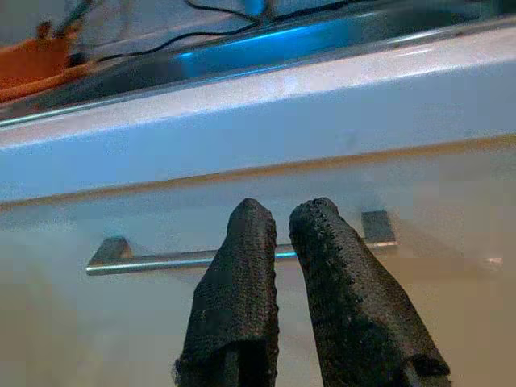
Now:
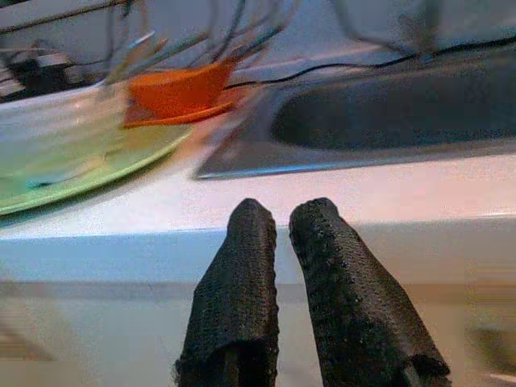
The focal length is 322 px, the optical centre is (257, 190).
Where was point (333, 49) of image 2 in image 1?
[191, 19]
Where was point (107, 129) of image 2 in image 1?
out of view
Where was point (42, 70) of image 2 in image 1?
out of view
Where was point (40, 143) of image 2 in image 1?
out of view
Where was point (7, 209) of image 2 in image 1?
out of view
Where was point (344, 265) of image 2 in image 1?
on the gripper
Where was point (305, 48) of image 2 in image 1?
[166, 20]
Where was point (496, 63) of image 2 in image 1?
[308, 25]
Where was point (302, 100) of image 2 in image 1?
[146, 69]
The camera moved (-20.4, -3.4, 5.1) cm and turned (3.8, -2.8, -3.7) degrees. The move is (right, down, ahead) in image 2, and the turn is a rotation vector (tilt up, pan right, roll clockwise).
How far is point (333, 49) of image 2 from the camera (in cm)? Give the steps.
Match in image 1: (191, 19)
Lens distortion: small
With the camera's turn undone = (191, 19) rotated by (-3.8, 2.8, 3.7) degrees = (219, 43)
Shift in x = 219 − 333 = -114 px
Pixels from centre = 219 − 257 = -38 px
Depth = (focal length × move right − pixels from centre × move ahead) ÷ shift = (322 × (-20.4) − (-38) × 5.1) ÷ (-114) = (-6568.8 − (-193.8)) ÷ (-114) = -6375 ÷ (-114) = 55.9 cm
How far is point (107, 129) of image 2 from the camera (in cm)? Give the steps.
Match in image 1: out of view, so can't triangulate
Estimated depth ≈ 26.2 cm
